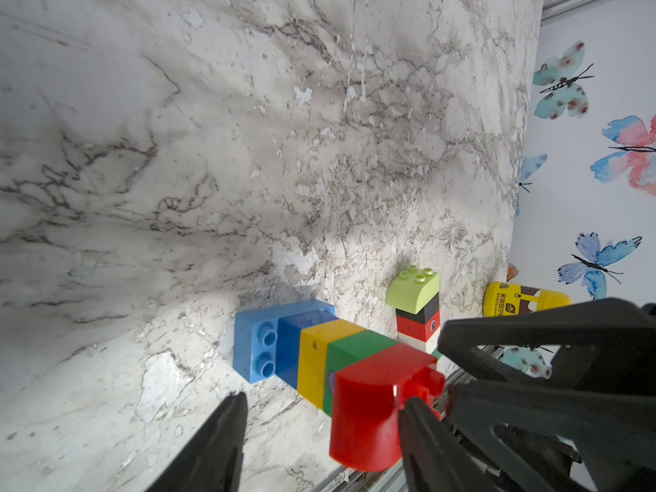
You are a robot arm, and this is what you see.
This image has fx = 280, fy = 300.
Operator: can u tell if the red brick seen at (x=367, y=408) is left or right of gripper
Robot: right
